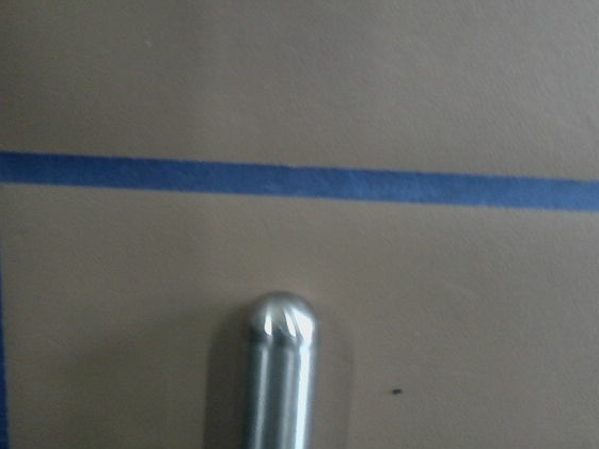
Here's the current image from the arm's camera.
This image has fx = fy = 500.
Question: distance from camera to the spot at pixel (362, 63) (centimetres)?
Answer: About 14.9cm

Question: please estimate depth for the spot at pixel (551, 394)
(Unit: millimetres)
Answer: About 166mm

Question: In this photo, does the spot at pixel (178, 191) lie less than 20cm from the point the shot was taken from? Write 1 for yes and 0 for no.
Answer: 1

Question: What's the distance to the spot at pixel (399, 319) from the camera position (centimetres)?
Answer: About 16.2cm

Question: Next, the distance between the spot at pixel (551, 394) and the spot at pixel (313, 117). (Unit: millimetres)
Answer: About 120mm

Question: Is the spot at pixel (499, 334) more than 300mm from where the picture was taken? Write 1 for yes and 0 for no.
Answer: 0

